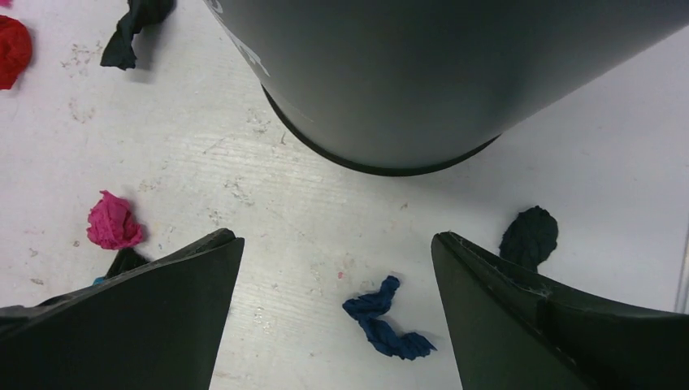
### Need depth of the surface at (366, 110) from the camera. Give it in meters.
Maybe 0.139 m.

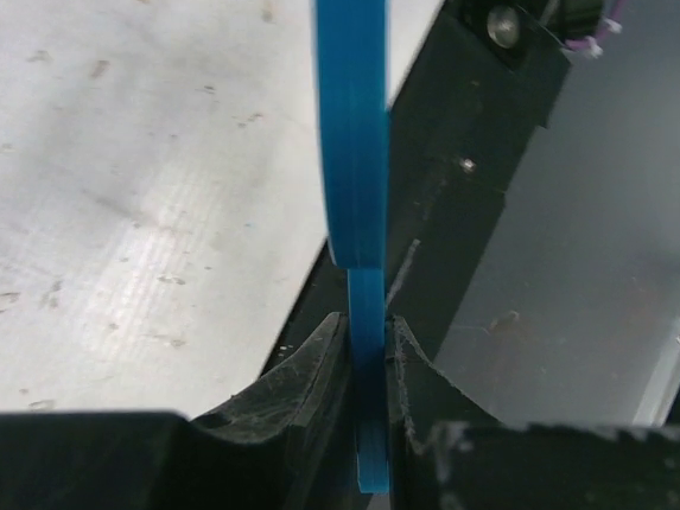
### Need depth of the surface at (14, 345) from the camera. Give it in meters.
Maybe 0.269 m.

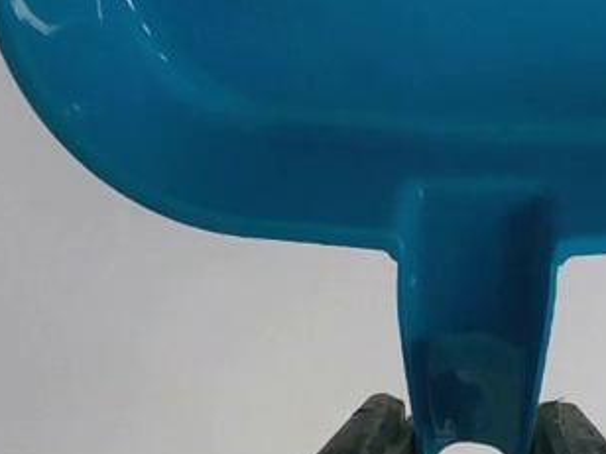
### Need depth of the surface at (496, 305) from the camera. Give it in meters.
Maybe 0.107 m.

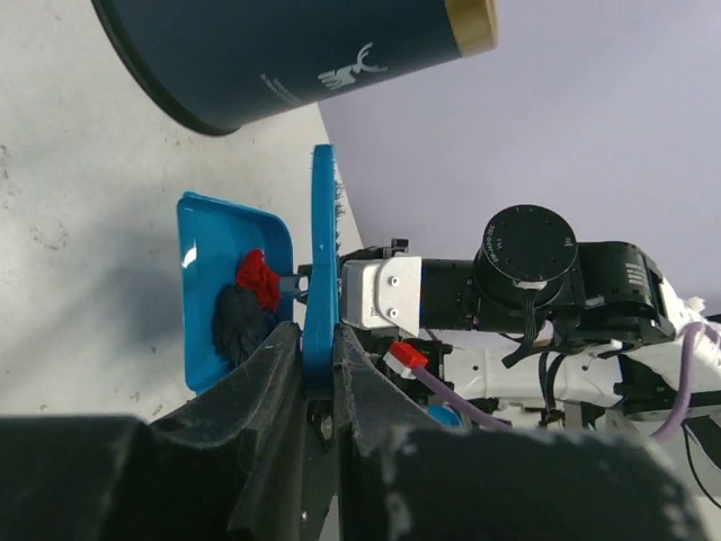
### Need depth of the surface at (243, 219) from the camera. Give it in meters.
Maybe 0.361 m.

